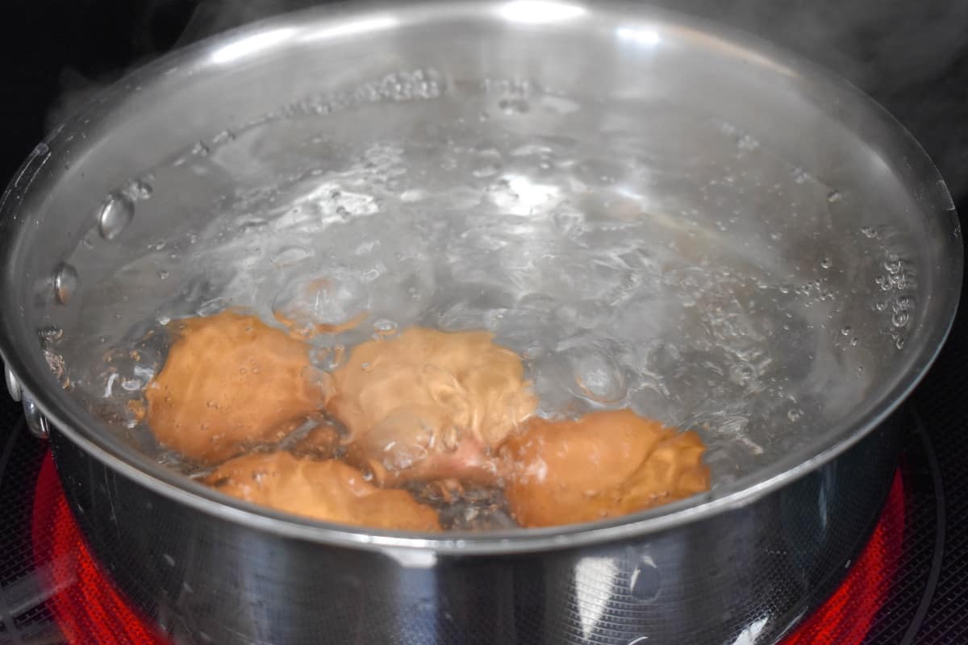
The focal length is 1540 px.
Operator: Measure the brown egg at (319, 491) to point (302, 207), straight line. Give it in centimeters.
Robot: 15.1 cm.
Operator: Where along the depth axis is the brown egg at (319, 491), counting from the camera? Give it in centimeters.
Robot: 36.0 cm.
Operator: Point (633, 34) is how far from the camera? Give it in centimeters.
Robot: 47.9 cm.
Operator: In this picture, how far from the camera is point (302, 207)? Give it in centimeters.
Robot: 48.9 cm.
Operator: I'd like the distance from the camera to point (541, 17). Give it in centimeters.
Robot: 48.6 cm.
Operator: Quick one: depth of point (903, 28)? Give it in centimeters.
Robot: 52.6 cm.
Operator: Q: distance between point (541, 17) and point (633, 34)? Give it in centimeters.
Robot: 3.0 cm.
